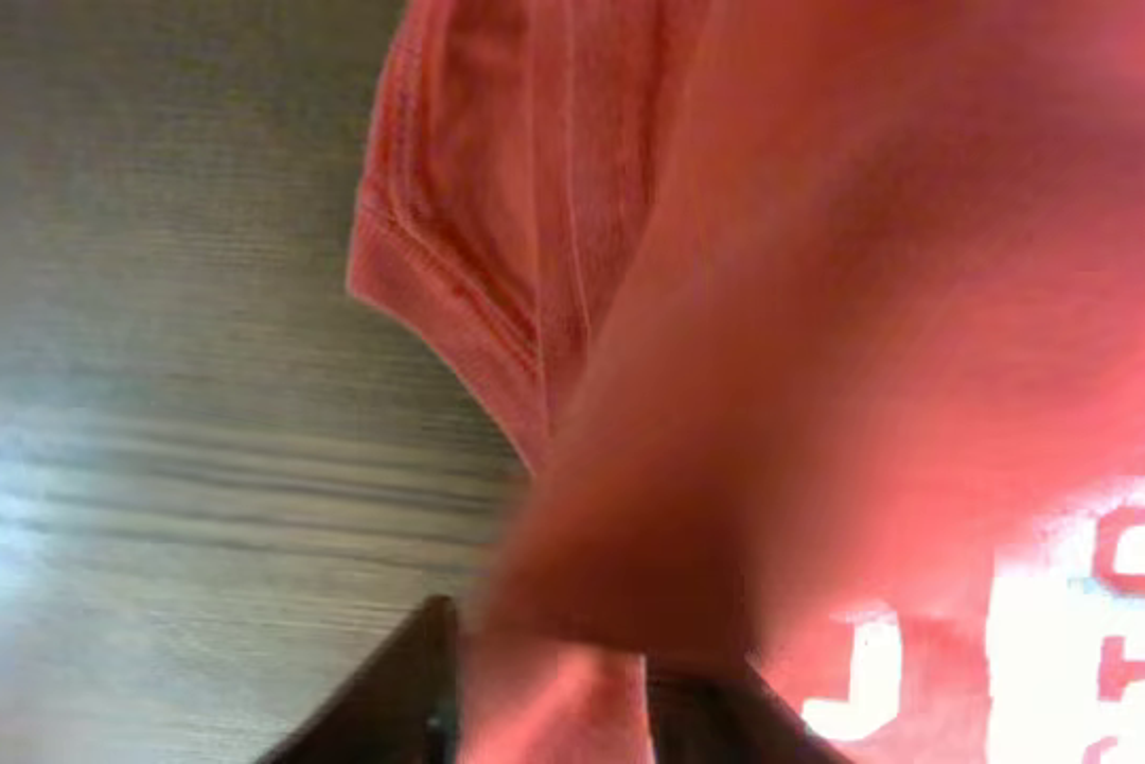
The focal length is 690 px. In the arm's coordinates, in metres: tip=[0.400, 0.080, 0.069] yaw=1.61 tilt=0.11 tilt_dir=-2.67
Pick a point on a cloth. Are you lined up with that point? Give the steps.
Cloth: pixel (796, 245)
Going straight down, the gripper lands at: (564, 455)
Offset right in the picture ≈ 0.046 m
Offset up in the picture ≈ 0.044 m
Picture right, in the arm's axes = (cos(yaw), sin(yaw)) = (cos(1.61), sin(1.61)) = (-0.039, 0.999)
Picture up, in the arm's axes = (-sin(yaw), cos(yaw)) = (-0.999, -0.039)
Move = offset right × picture right + offset up × picture up = 0.046 × (-0.039, 0.999) + 0.044 × (-0.999, -0.039) = (-0.046, 0.044) m
Target = tip + move = (0.400, 0.080) + (-0.046, 0.044) = (0.354, 0.124) m
Length of the move = √((-0.046)² + 0.044²) = 0.064 m
Lined up (within 0.02 m)? 0.064 ≥ 0.02, so no
